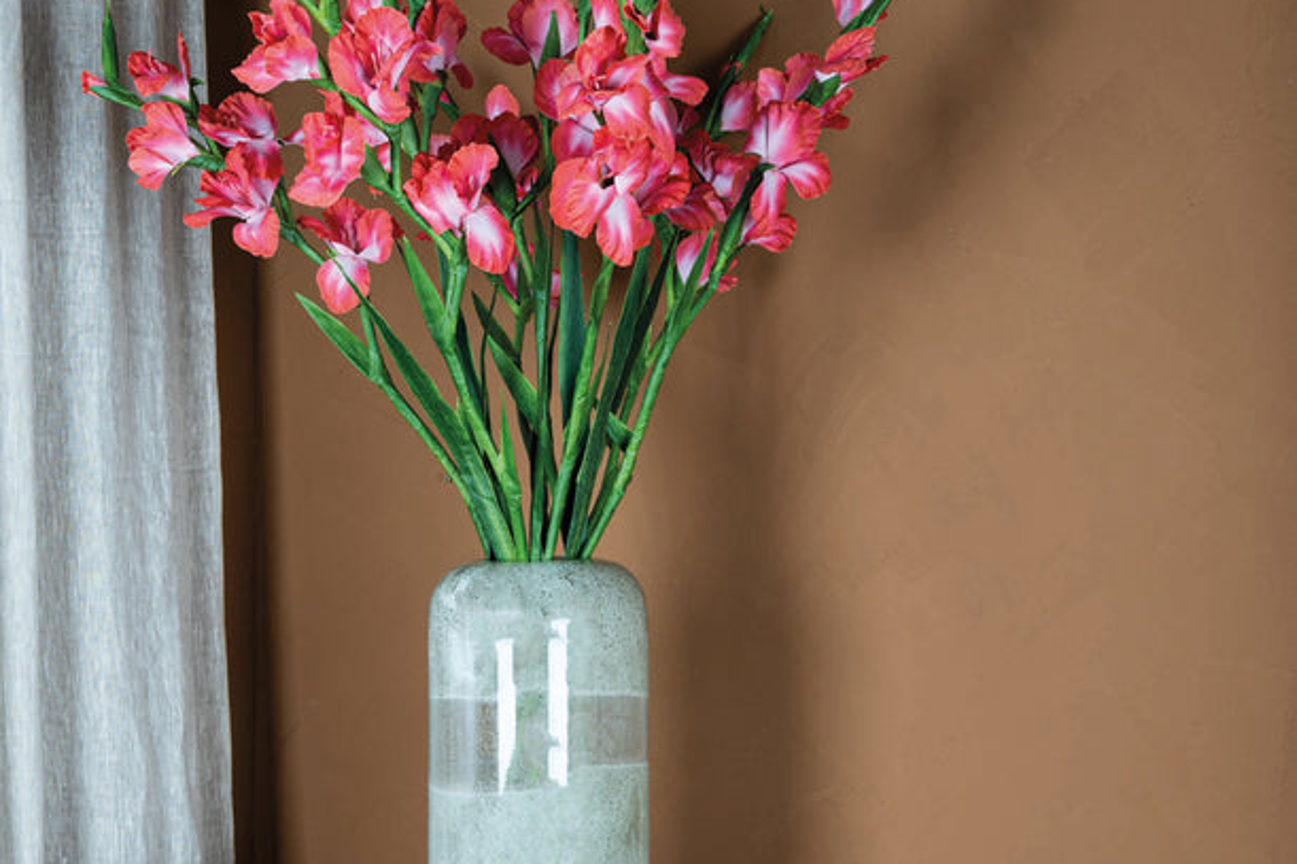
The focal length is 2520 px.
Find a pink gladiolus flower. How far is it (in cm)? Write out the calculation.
Position in the image: (616, 192)
Endpoints: (552, 219), (684, 164)
Size in the image = √((684 − 552)² + (219 − 164)²) = 143 px
Actual size ≈ 11.1 cm
Depth = focal length × actual size ÷ size in the image = 2520 × 11.1 ÷ 143 = 195.6 cm
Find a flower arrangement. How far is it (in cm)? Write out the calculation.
Position in the image: (504, 179)
Endpoints: (109, 20), (733, 274)
Size in the image = √((733 − 109)² + (274 − 20)²) = 674 px
Actual size ≈ 55.9 cm
Depth = focal length × actual size ÷ size in the image = 2520 × 55.9 ÷ 674 = 209.0 cm
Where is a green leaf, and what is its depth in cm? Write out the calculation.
Position in the image: (569, 319)
Endpoints: (567, 419), (572, 232)
Size in the image = √((572 − 567)² + (419 − 232)²) = 187 px
Actual size ≈ 16.1 cm
Depth = focal length × actual size ÷ size in the image = 2520 × 16.1 ÷ 187 = 217.0 cm
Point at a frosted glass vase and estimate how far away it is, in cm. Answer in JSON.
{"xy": [540, 761], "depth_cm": 204.6}
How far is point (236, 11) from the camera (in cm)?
261.4
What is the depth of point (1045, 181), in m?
2.161
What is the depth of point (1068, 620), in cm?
214.9
